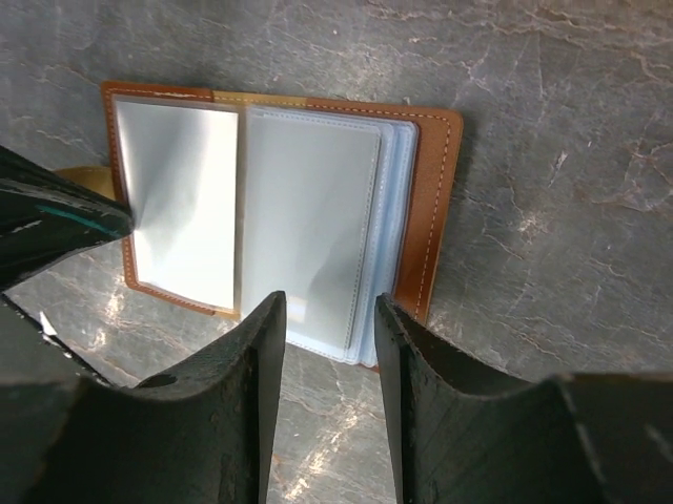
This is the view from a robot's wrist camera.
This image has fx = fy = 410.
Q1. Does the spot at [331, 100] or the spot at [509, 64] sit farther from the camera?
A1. The spot at [331, 100].

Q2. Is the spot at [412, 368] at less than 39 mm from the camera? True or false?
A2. False.

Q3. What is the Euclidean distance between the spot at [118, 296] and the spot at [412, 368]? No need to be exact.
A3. 198 mm.

